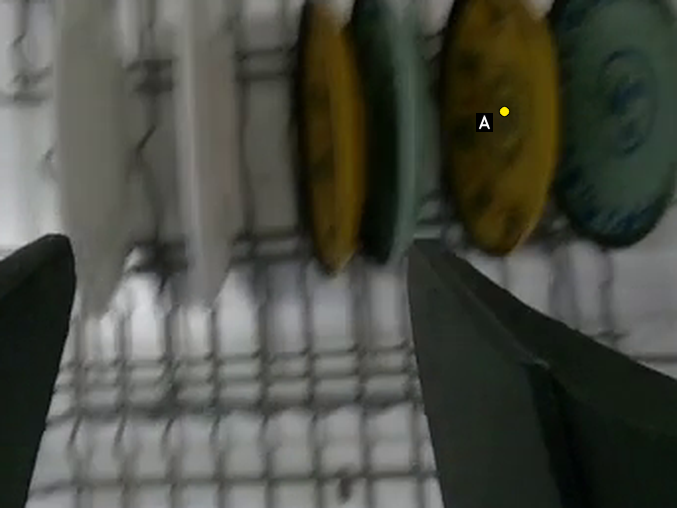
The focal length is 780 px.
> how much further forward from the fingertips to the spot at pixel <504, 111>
approximately 18.0 cm
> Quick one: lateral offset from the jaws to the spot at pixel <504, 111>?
right: 12.0 cm
